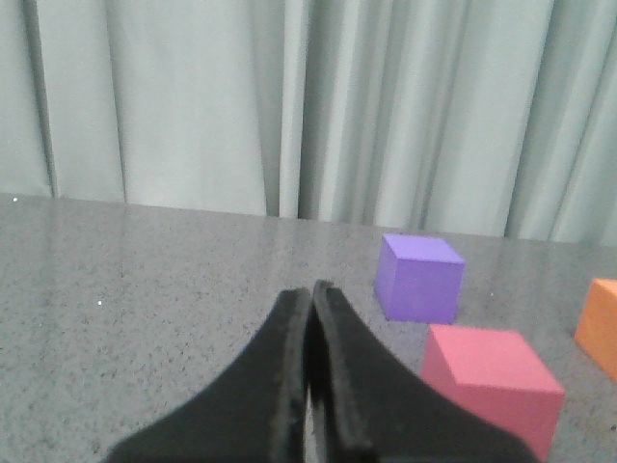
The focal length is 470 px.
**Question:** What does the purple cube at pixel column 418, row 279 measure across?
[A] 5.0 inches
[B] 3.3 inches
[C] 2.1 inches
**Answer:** B

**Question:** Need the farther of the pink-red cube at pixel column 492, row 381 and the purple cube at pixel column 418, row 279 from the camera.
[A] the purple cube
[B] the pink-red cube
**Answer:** A

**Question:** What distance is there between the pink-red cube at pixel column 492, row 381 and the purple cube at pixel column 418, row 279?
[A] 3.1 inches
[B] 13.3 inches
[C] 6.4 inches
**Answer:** C

